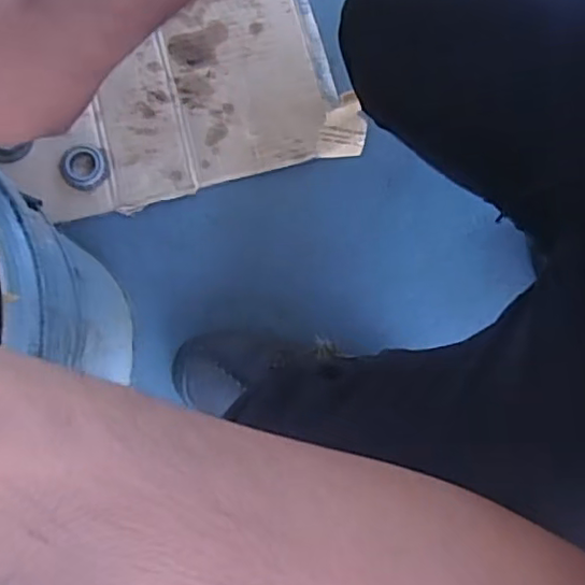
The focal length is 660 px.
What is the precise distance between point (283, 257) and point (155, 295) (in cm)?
15.4

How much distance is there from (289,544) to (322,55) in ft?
2.331

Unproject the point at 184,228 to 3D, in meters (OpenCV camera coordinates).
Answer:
(-0.127, -0.077, 0.766)

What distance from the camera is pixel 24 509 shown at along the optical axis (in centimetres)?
14.9

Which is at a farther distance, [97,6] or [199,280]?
[199,280]

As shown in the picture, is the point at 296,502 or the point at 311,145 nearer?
the point at 296,502

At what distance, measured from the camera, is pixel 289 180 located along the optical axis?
30.36 inches

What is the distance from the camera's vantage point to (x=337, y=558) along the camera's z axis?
171 millimetres

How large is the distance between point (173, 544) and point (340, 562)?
4.2cm

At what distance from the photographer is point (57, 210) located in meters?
0.756

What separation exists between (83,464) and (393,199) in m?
0.647

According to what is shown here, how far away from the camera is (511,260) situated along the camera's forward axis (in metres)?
0.736

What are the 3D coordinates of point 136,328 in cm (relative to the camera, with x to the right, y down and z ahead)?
(-17.7, 3.9, 74.9)

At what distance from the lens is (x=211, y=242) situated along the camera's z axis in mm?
767

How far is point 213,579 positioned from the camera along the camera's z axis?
159mm

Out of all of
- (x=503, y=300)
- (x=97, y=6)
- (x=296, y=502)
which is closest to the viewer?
(x=296, y=502)

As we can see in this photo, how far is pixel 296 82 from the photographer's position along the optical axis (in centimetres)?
77.4

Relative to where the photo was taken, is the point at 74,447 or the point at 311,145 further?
the point at 311,145

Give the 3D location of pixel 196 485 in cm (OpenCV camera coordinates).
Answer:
(-2.4, 4.7, 16.7)

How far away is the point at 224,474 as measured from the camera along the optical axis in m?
0.172

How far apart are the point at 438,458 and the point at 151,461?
152 mm

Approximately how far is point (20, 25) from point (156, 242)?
1.540 ft

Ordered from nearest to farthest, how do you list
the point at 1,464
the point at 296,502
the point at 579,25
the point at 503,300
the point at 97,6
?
the point at 1,464 → the point at 296,502 → the point at 97,6 → the point at 579,25 → the point at 503,300
